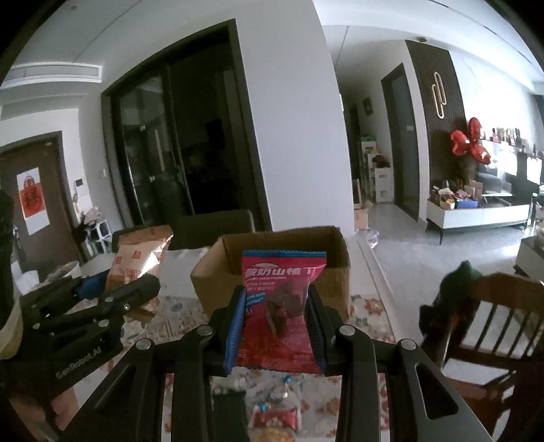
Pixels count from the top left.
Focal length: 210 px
[request] Less than 300 cm from the camera: is that where the spot at (130, 136) is?
[reply] yes
[request] Depth difference? the spot at (377, 97) vs. the spot at (185, 135). Tell me briefly.
[reply] The spot at (377, 97) sits 123 cm further back.
[request] At what distance from the camera does the spot at (247, 255) appear? Tell me briefly.
[reply] Looks like 14 cm.
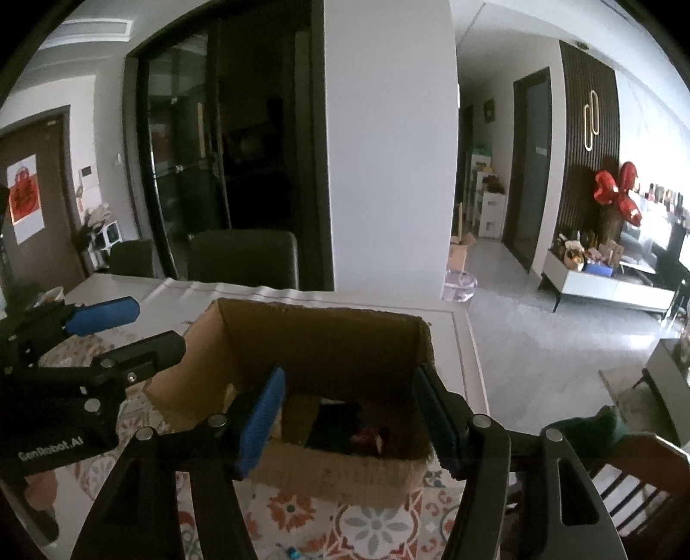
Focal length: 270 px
[request] Less than 17 cm from the camera: is that where the spot at (475, 418) is?
[reply] yes
[request] Depth difference? the spot at (437, 297) vs. the spot at (443, 113). Tell me briefly.
[reply] The spot at (437, 297) sits 50 cm further back.
[request] At what distance from the camera does the spot at (359, 385) appear? Tell me briefly.
[reply] Looks like 31 cm.
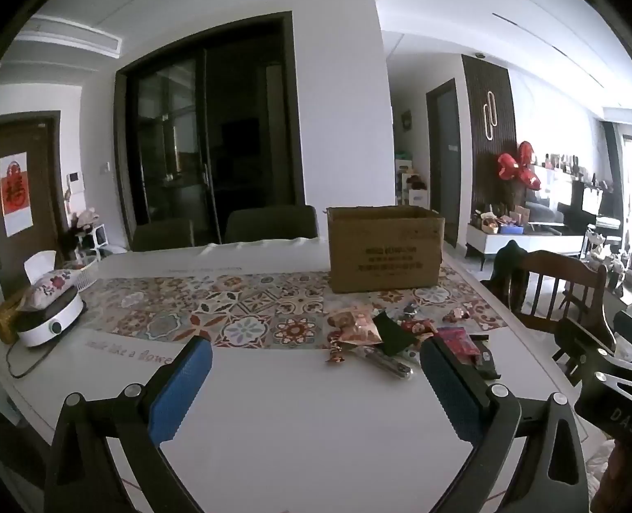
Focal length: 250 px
[request] Less than 300 cm from the camera: is that where the spot at (365, 188) is?
[reply] yes
[request] At what distance from the camera does the spot at (374, 188) appear? Tell me briefly.
[reply] Looks like 158 cm.
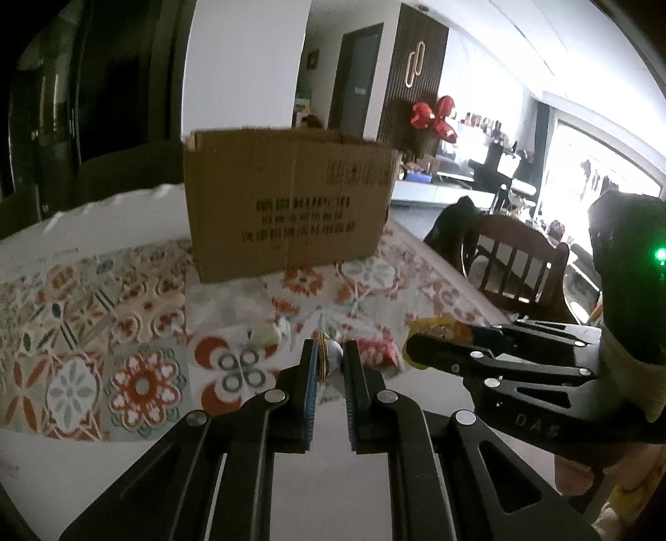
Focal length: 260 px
[request] Less than 500 cm from the camera: is that where the spot at (389, 127) is?
[reply] yes
[request] At what distance from the camera does the spot at (413, 164) appear? Tell me briefly.
[reply] Looks like 231 cm.
